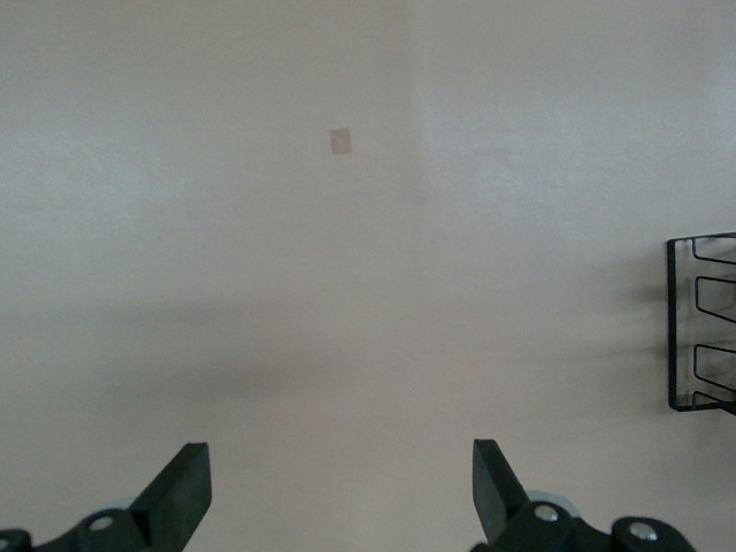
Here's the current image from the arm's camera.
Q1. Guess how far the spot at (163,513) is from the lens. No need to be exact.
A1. Around 12 cm

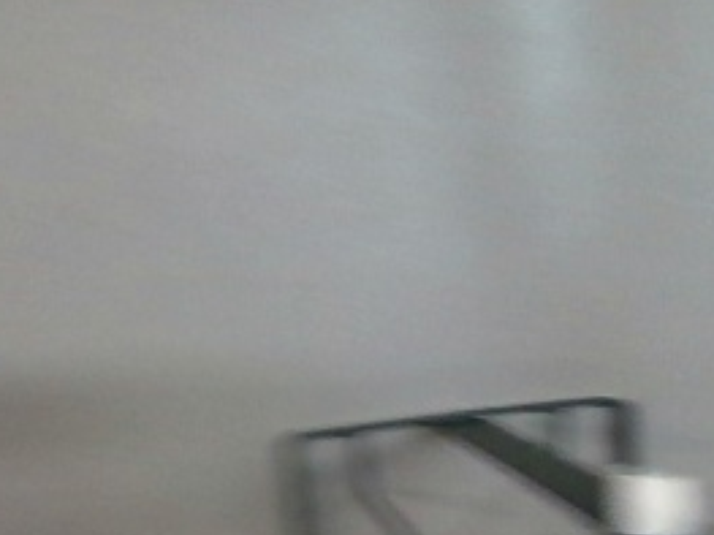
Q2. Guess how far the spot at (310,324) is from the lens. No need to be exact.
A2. Around 41 cm

